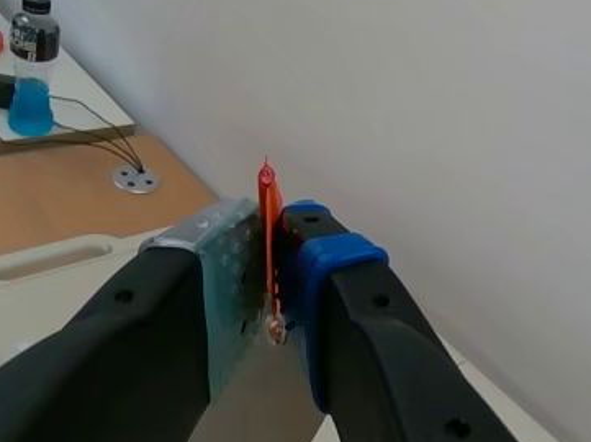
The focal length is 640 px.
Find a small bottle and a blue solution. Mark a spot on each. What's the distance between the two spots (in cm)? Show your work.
Small bottle: pixel (35, 30), depth ≈ 93.7 cm
Blue solution: pixel (31, 120), depth ≈ 103.7 cm
Offset in the image plane ≈ 12.9 cm
Depth offset = 103.7 - 93.7 = 10.0 cm
Distance = √(offset in the image plane² + depth offset²) = √(12.9² + 10.0²) = 16.3 cm
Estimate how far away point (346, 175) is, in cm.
85.2
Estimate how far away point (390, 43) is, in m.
0.754
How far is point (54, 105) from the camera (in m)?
1.124
